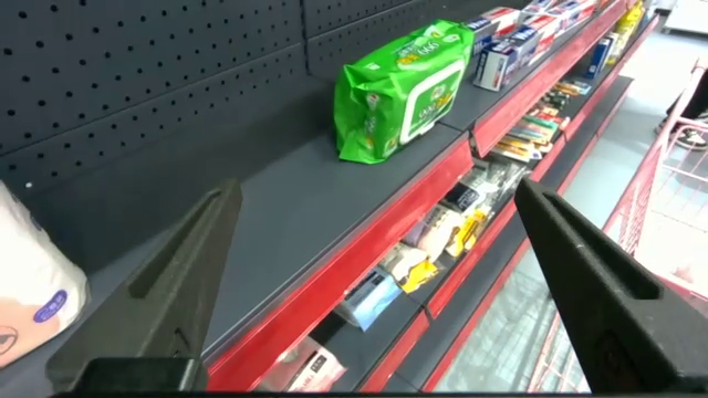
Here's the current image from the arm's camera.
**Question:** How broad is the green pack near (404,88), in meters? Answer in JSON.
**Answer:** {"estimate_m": 0.110}

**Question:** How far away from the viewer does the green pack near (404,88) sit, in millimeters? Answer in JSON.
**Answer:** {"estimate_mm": 365}

